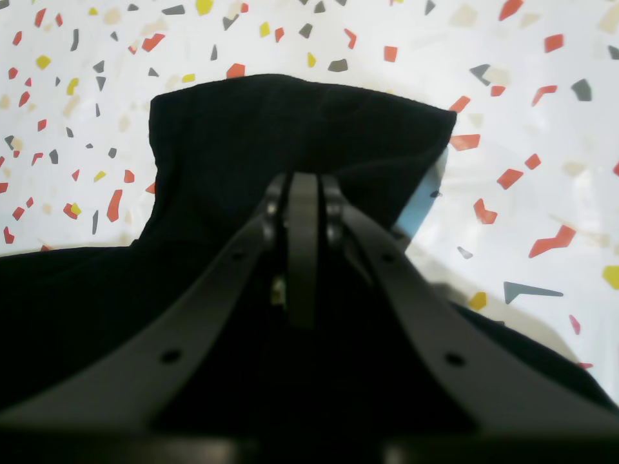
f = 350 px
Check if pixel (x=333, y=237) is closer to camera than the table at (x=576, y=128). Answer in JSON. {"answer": true}
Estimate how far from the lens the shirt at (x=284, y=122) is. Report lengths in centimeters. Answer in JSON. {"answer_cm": 17.1}
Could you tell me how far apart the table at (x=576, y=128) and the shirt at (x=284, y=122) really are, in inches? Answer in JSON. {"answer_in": 5.2}
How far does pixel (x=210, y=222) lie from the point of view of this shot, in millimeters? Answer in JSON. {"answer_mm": 184}
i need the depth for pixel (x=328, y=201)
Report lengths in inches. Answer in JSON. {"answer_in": 4.3}
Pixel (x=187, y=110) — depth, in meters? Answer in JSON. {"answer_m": 0.189}
